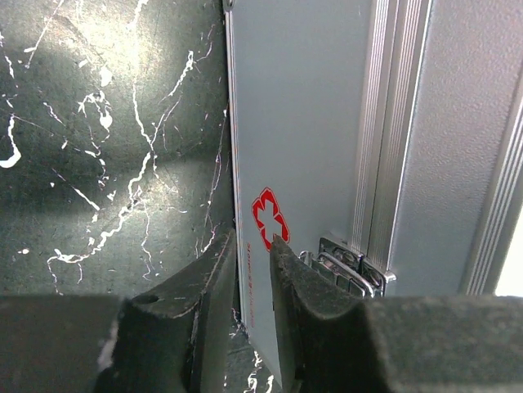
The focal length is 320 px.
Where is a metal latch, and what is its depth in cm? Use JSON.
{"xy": [346, 268], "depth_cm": 12.6}
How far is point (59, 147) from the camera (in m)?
0.161
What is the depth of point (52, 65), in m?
0.149
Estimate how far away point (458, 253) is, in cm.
9.2
